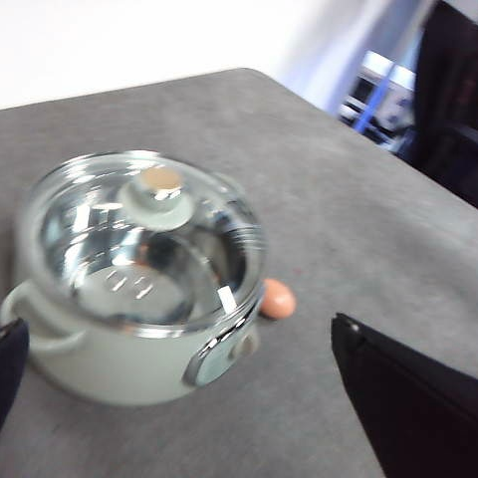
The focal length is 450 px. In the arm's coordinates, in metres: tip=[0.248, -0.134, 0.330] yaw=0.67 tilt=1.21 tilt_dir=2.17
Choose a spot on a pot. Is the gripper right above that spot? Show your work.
Pot: pixel (138, 349)
Spot straight below the gripper: below the image
Offset right in the image ≈ 0.002 m
Offset up in the image ≈ 0.128 m
Image right, in the arm's axes = (cos(yaw), sin(yaw)) = (cos(0.67), sin(0.67)) = (0.784, 0.621)
Image up, in the arm's axes = (-sin(yaw), cos(yaw)) = (-0.621, 0.784)
Move = offset right × image right + offset up × image up = 0.002 × (0.784, 0.621) + 0.128 × (-0.621, 0.784) = (-0.078, 0.102) m
New position = tip + move = (0.248, -0.134) + (-0.078, 0.102) = (0.170, -0.032) m
Length of the move = √((-0.078)² + 0.102²) = 0.128 m
Lined up (within 0.02 m)? 0.128 ≥ 0.02, so no
